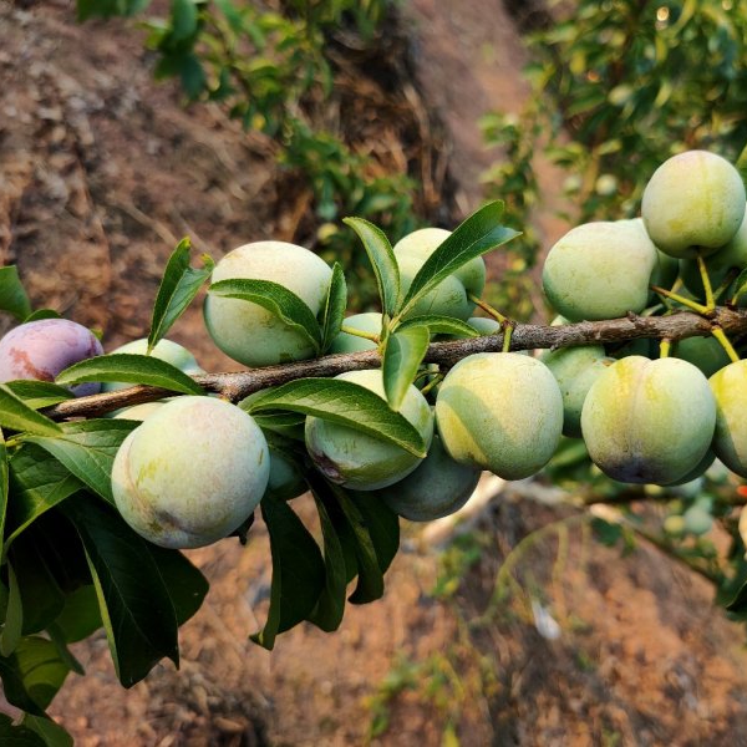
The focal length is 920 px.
Prompt: How much distance lies between the unripe plum at (191, 472) and the brown branch at (492, 341), point to point?
Response: approximately 9.9 cm

Prompt: how wide would u say the unripe plum at (191, 472) is
Response: approximately 4.3 cm

Prompt: In this picture, how far from the camera is the unripe plum at (191, 472)?
Response: approximately 24.1 cm

